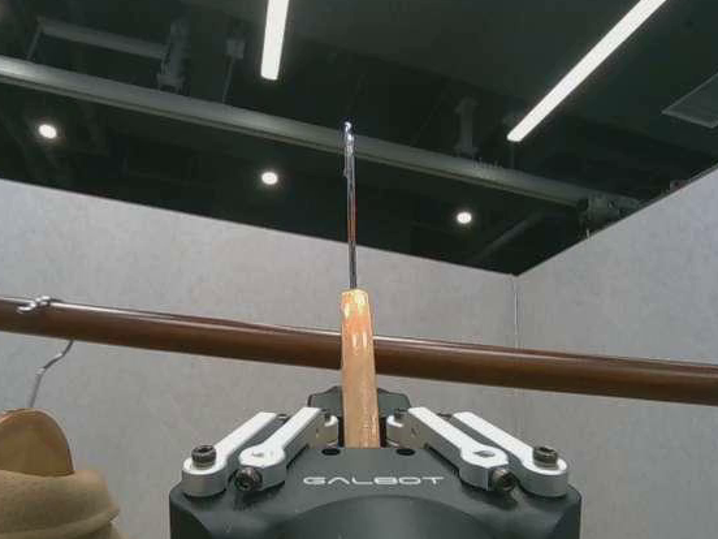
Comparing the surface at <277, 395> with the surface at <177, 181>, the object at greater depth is the surface at <177, 181>.
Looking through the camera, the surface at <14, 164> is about 3.17 m away.
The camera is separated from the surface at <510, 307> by 1.13 m.
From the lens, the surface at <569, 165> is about 3.45 m away.
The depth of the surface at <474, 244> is 3.75 m.
